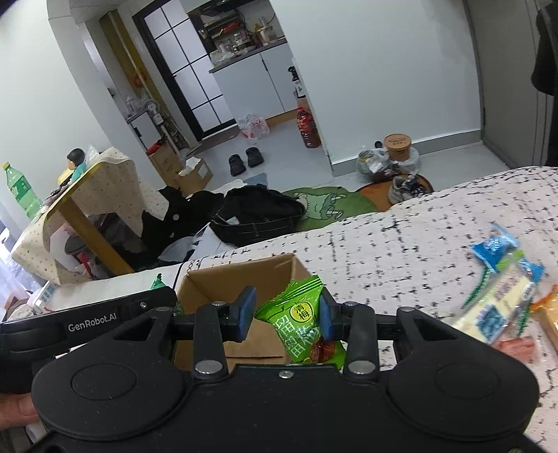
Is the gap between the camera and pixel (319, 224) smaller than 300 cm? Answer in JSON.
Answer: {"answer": true}
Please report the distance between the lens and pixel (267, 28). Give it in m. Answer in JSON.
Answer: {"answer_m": 1.785}
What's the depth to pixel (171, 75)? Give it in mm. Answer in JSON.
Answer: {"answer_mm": 2432}
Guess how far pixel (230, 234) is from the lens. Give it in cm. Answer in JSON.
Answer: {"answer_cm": 101.0}
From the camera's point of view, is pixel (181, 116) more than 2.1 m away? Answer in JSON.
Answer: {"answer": true}
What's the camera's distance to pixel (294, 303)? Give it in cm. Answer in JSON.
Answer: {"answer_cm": 13.0}
